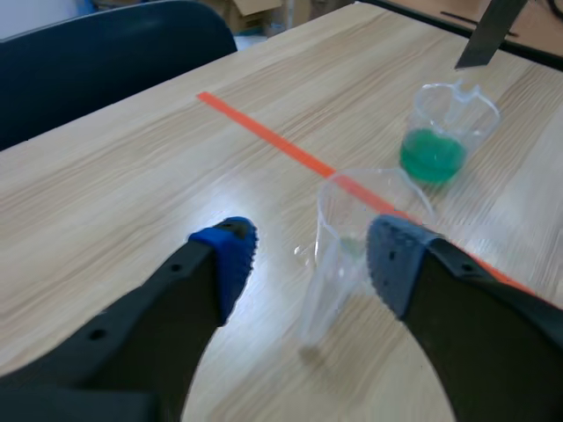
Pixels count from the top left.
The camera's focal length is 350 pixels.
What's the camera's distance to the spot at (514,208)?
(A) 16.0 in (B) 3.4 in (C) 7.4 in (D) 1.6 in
A
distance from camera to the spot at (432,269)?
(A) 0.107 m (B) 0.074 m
A
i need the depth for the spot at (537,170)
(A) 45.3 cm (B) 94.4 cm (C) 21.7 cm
A
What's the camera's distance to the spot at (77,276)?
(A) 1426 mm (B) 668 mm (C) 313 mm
C
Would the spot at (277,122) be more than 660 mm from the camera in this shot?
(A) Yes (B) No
B
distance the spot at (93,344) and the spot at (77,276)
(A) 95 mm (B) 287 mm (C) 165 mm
B
